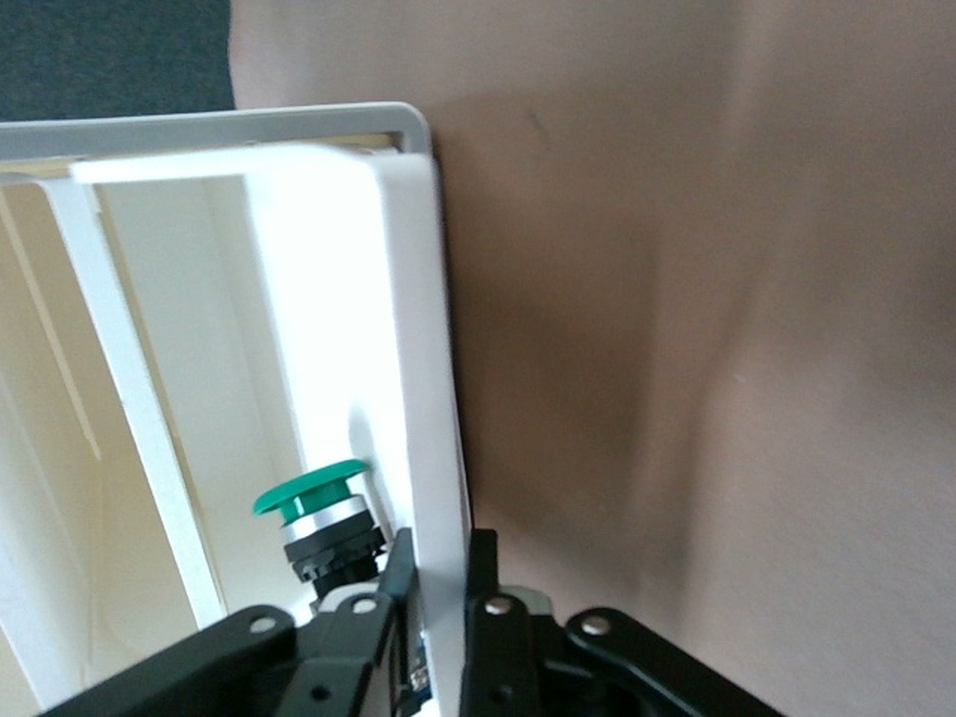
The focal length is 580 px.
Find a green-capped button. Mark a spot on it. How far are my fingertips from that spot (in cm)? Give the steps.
Where the fingertips would meet: pixel (446, 583), depth: about 16.4 cm
Green-capped button: pixel (314, 492), depth: about 18.4 cm
Ahead = object depth - fingertip depth = 18.4 - 16.4 = 2.0 cm
Right of the fingertips: about -4.3 cm
Down from the fingertips: about -2.2 cm
Distance = sqrt(ahead^2 + right^2 + down^2) = sqrt(2.0^2 + (-4.3)^2 + (-2.2)^2) = 5.2 cm
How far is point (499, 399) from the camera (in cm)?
29.8
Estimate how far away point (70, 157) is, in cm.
21.0
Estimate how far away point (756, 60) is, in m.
0.145
